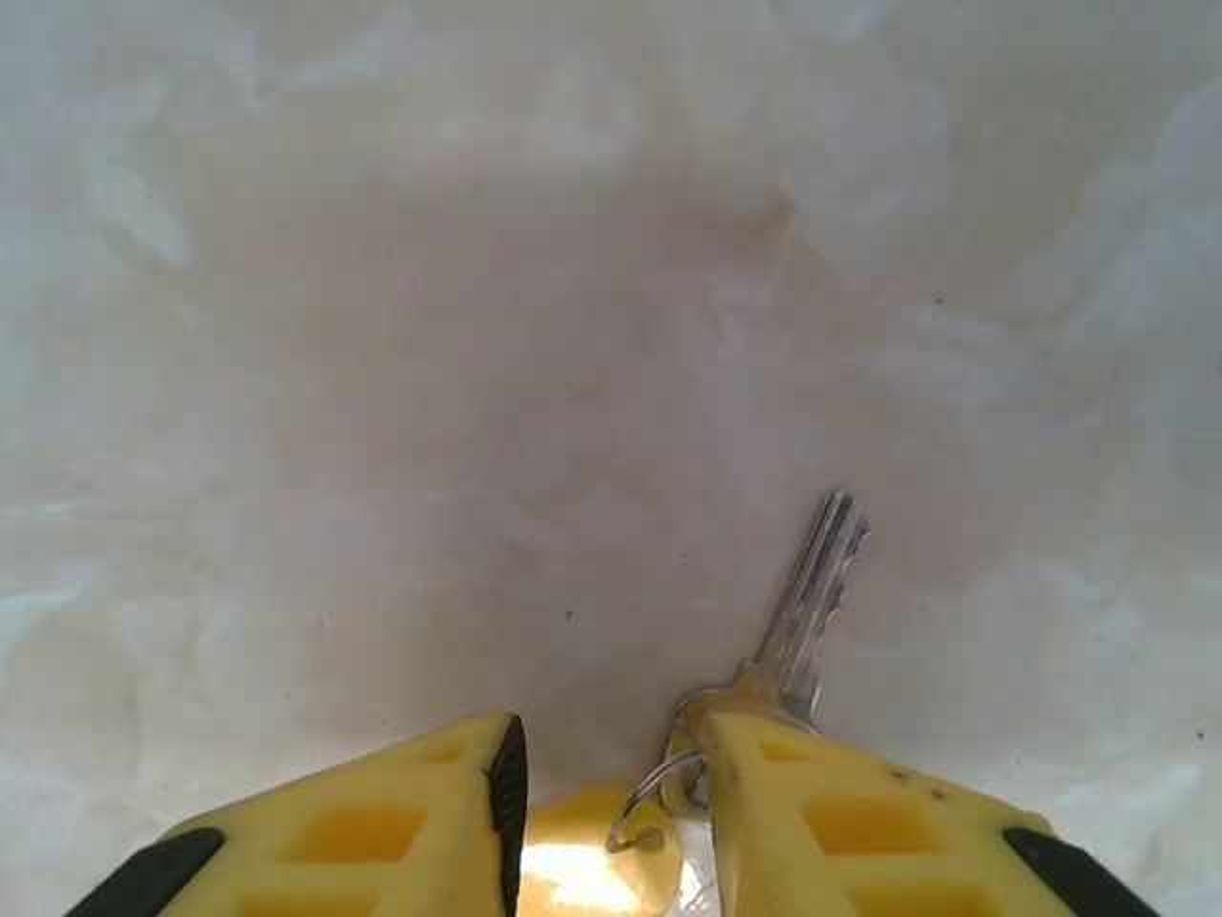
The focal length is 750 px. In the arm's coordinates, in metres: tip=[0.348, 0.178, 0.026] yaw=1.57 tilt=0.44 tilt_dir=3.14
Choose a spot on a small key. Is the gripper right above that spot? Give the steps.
Small key: pixel (778, 682)
Where the gripper would land: (615, 708)
Gap right in the image ≈ 0.024 m
Gap up in the image ≈ 0.003 m
Image right, in the arm's axes = (cos(yaw), sin(yaw)) = (cos(1.57), sin(1.57)) = (0.001, 1.000)
Image up, in the arm's axes = (-sin(yaw), cos(yaw)) = (-1.000, 0.001)
Move = gap right × image right + gap up × image up = 0.024 × (0.001, 1.000) + 0.003 × (-1.000, 0.001) = (-0.003, 0.024) m
Goal = tip + move = (0.348, 0.178) + (-0.003, 0.024) = (0.345, 0.202) m
Distance to move = √((-0.003)² + 0.024²) = 0.024 m
Lined up (within 0.02 m)? 0.024 ≥ 0.02, so no
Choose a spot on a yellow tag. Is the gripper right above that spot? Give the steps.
Yellow tag: pixel (569, 874)
Where the gripper would land: (615, 708)
Gap right in the image ≈ -0.006 m
Gap up in the image ≈ -0.024 m
Image right, in the arm's axes = (cos(yaw), sin(yaw)) = (cos(1.57), sin(1.57)) = (0.001, 1.000)
Image up, in the arm's axes = (-sin(yaw), cos(yaw)) = (-1.000, 0.001)
Move = gap right × image right + gap up × image up = -0.006 × (0.001, 1.000) + (-0.024) × (-1.000, 0.001) = (0.024, -0.006) m
Goal = tip + move = (0.348, 0.178) + (0.024, -0.006) = (0.372, 0.172) m
Distance to move = √(0.024² + (-0.006)²) = 0.025 m
Lined up (within 0.02 m)? 0.025 ≥ 0.02, so no
